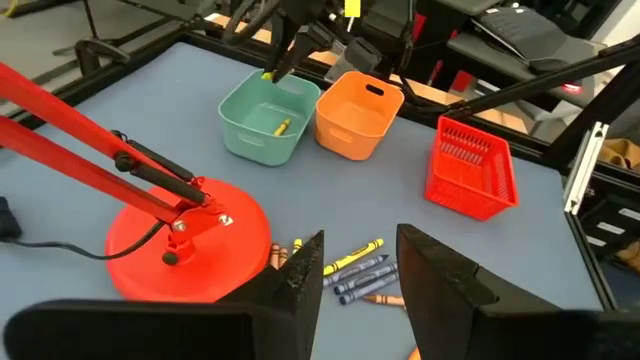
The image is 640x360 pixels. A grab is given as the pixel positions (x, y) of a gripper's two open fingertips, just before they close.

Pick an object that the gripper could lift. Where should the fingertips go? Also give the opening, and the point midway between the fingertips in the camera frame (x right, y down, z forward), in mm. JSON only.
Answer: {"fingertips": [[481, 181], [516, 213]], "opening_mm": 65, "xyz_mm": [249, 20, 456]}

